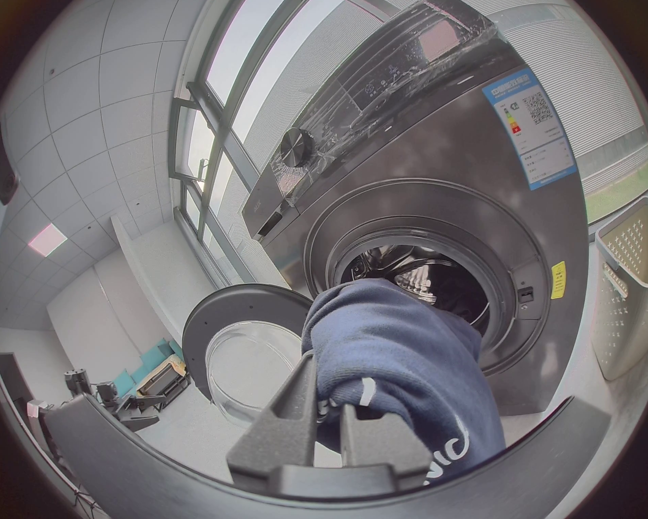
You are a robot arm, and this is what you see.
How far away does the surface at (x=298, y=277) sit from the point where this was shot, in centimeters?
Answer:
43.5 centimeters
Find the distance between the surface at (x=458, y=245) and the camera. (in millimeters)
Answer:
185 millimeters
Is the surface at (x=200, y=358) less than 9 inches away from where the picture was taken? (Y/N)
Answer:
N
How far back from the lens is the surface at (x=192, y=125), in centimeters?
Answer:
154.9 centimeters
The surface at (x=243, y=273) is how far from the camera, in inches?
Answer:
100.7 inches
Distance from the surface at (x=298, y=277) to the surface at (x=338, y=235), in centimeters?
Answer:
18.4 centimeters
